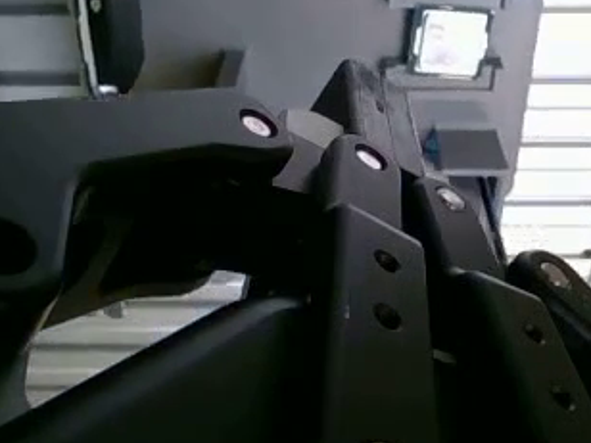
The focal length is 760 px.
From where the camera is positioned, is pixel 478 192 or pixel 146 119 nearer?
pixel 146 119

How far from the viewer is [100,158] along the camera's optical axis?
8.7 cm

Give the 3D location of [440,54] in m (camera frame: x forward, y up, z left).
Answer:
(0.352, 0.079, -0.069)

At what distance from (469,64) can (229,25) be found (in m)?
0.117

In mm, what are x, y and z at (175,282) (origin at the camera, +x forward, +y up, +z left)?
(105, -8, 16)

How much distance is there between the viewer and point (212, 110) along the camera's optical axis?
0.355 ft

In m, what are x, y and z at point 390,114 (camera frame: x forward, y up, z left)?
(0.147, 0.021, -0.019)

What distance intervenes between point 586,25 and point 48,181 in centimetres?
33.8

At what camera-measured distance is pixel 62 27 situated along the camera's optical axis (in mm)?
371

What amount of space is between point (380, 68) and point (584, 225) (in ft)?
0.533

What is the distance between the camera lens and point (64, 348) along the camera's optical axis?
0.513 m

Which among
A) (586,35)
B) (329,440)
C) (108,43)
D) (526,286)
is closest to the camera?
(329,440)

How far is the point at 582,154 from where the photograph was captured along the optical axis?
1.330 feet

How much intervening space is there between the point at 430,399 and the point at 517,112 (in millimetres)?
332

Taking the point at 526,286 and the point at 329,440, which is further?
the point at 526,286

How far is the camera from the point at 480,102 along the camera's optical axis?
0.378 meters

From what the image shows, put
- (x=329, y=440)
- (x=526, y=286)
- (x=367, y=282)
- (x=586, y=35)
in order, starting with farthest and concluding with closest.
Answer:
(x=586, y=35), (x=526, y=286), (x=367, y=282), (x=329, y=440)

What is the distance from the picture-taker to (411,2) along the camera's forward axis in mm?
338

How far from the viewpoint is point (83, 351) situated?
51.4 cm

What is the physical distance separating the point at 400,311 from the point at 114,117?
0.042 m

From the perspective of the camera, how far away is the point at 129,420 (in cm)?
6.7

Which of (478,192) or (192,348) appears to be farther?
(478,192)
